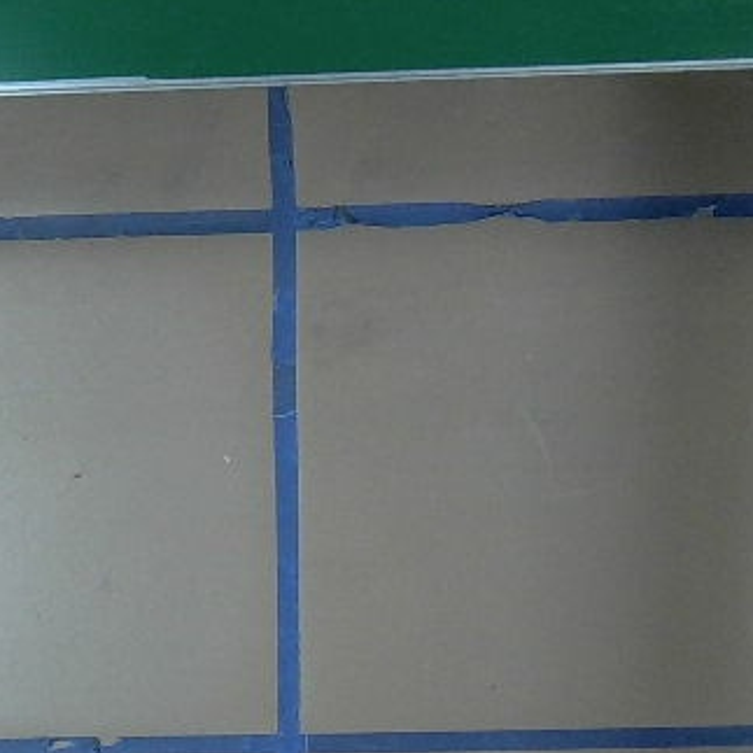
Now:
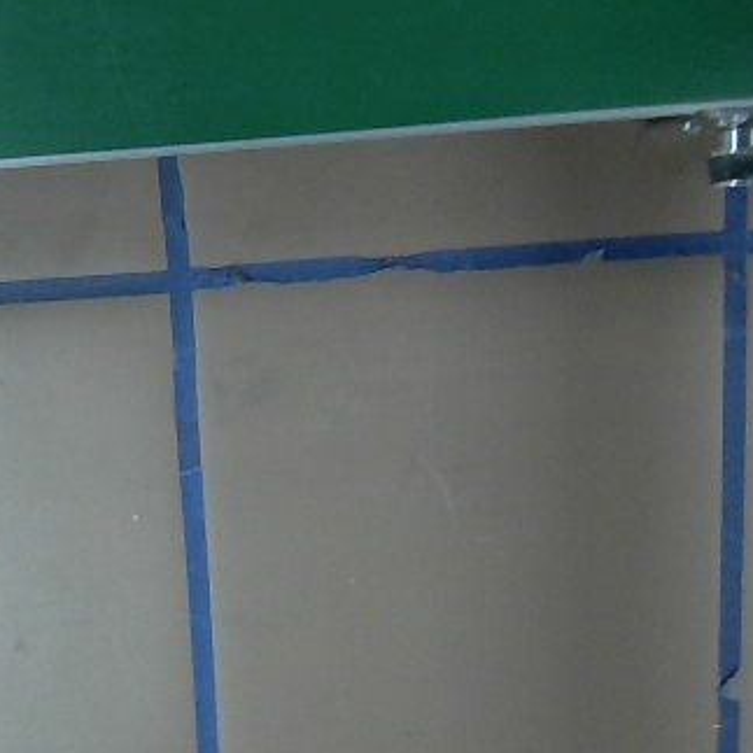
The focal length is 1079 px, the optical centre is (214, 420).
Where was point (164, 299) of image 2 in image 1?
[267, 238]
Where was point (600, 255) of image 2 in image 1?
[710, 211]
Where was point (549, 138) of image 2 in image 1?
[667, 88]
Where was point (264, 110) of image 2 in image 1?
[405, 40]
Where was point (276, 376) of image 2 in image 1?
[377, 321]
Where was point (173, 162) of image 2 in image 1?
[284, 93]
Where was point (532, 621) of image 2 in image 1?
[621, 578]
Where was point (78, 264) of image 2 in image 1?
[182, 198]
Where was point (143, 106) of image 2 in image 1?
[280, 30]
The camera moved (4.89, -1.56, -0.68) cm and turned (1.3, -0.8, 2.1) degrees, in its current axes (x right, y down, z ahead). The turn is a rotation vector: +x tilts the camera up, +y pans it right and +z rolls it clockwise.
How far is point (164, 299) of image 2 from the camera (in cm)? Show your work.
In image 1: (267, 238)
Lens distortion: small
Corrected for the turn = (267, 238) rotated by (-1.3, 0.8, -2.1) degrees = (276, 261)
Disparity in x = 276 − 164 = 112 px
Pixels from centre = 276 − 214 = 62 px
Depth = (focal length × move right − pixels from centre × move ahead) ÷ disparity = (1079 × 4.89 − 62 × (-0.68)) ÷ 112 = (5276.31 − (-42.16)) ÷ 112 = 5318.47 ÷ 112 = 47.5 cm
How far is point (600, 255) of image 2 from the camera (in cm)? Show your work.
In image 1: (710, 211)
Lens distortion: small
Corrected for the turn = (710, 211) rotated by (-1.3, 0.8, -2.1) degrees = (719, 217)
Disparity in x = 719 − 600 = 119 px
Pixels from centre = 719 − 214 = 505 px
Depth = (focal length × move right − pixels from centre × move ahead) ÷ disparity = (1079 × 4.89 − 505 × (-0.68)) ÷ 119 = (5276.31 − (-343.4)) ÷ 119 = 5619.71 ÷ 119 = 47.2 cm
